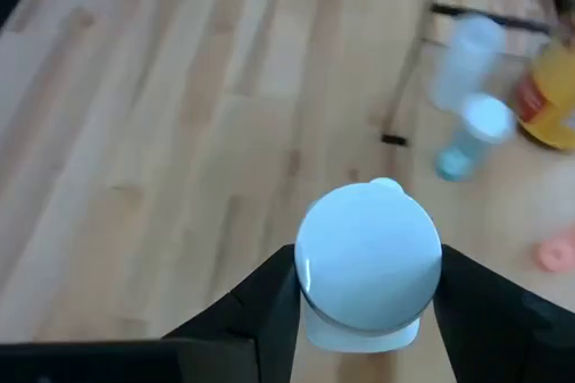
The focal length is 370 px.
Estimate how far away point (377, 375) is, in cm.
34.0
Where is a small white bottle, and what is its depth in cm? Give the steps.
Location: (476, 43)
Opposite edges: (444, 55), (486, 72)
Size in the image = √((486 - 444)² + (72 - 55)²) = 45 px
Physical size ≈ 3.1 cm
Depth = focal length · physical size / size in the image = 370 · 3.1 / 45 = 25.5 cm
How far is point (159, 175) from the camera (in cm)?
39.6
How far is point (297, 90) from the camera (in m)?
0.458
